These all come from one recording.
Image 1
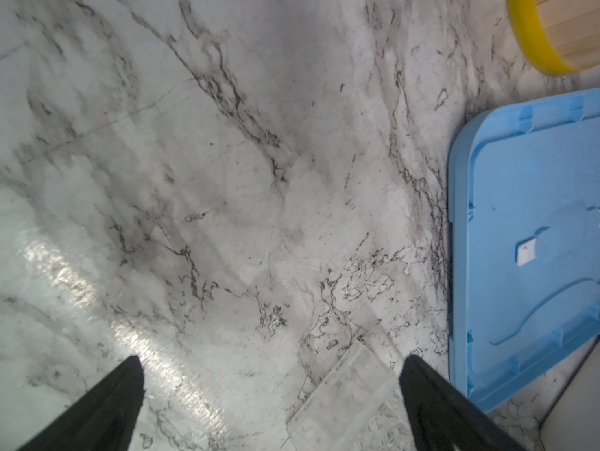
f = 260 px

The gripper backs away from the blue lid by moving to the left.
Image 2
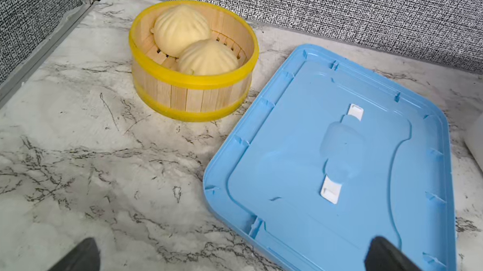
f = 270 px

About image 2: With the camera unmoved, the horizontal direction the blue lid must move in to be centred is left.
